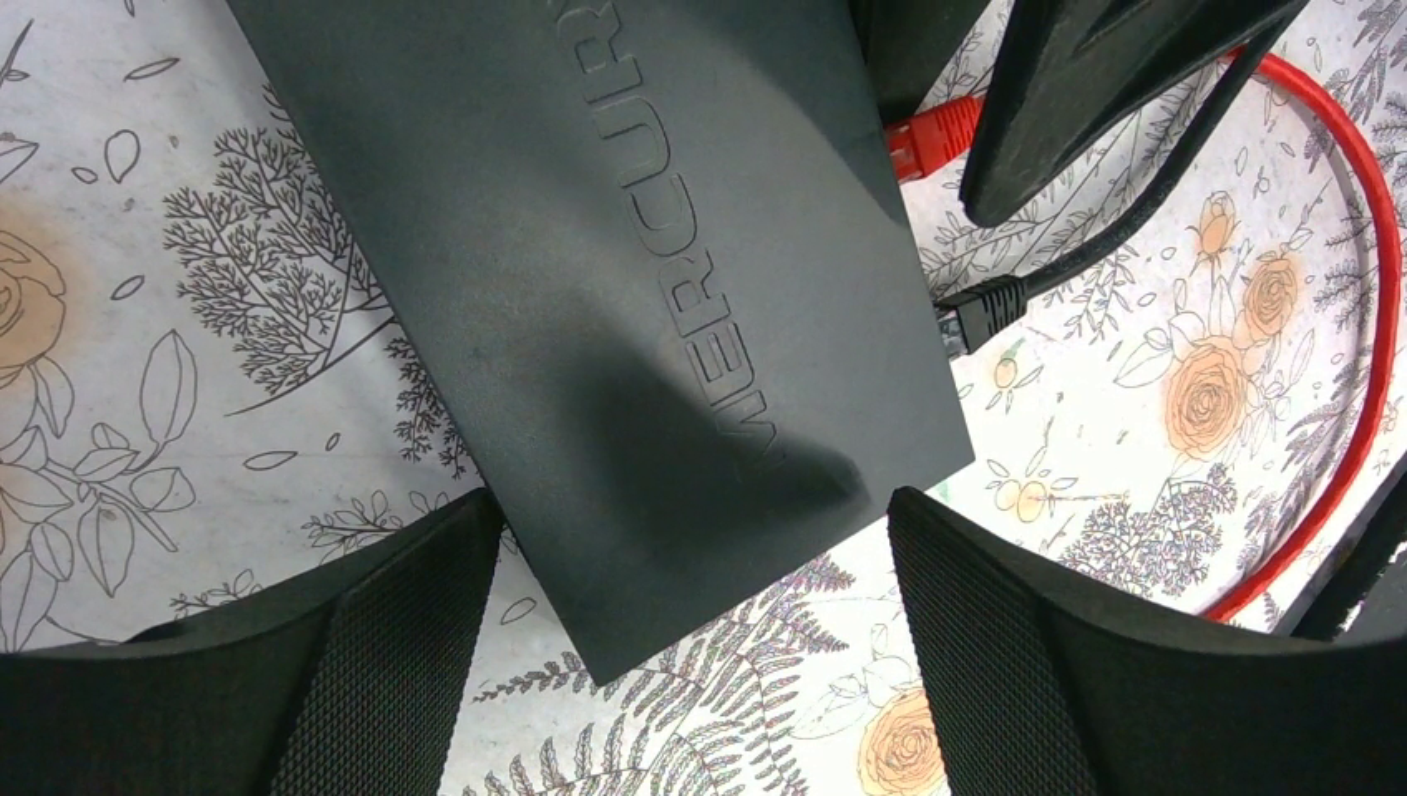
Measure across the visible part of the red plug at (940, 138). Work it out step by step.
Actual span ≈ 1.2 cm
Opposite edges: (929, 110), (949, 161)
Span in pixels = √((949 − 929)² + (161 − 110)²) = 55 px
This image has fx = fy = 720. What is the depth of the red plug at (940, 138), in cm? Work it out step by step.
Distance from the camera = focal length × actual span / span in pixels = 720 × 1.2 / 55 = 15.7 cm
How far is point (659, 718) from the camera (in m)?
0.178
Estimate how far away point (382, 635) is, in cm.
9.4
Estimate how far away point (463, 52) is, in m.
0.113
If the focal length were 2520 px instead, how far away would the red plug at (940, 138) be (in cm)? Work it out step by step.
Distance from the camera = focal length × actual span / span in pixels = 2520 × 1.2 / 55 = 55.0 cm
